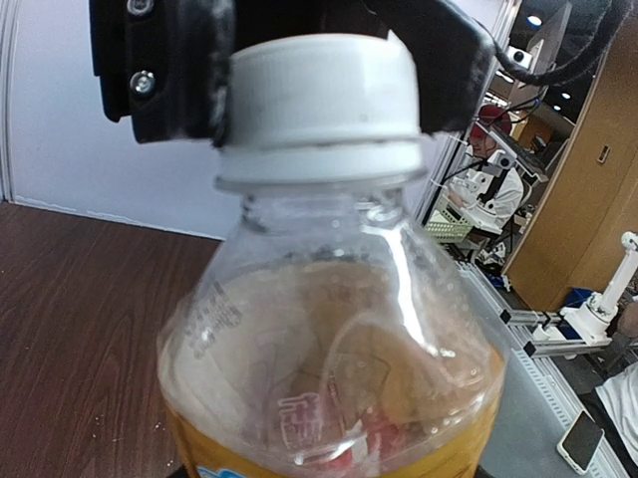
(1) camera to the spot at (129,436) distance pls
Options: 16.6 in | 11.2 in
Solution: 11.2 in
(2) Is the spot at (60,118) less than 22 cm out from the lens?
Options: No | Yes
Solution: No
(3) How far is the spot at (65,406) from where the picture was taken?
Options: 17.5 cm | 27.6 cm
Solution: 27.6 cm
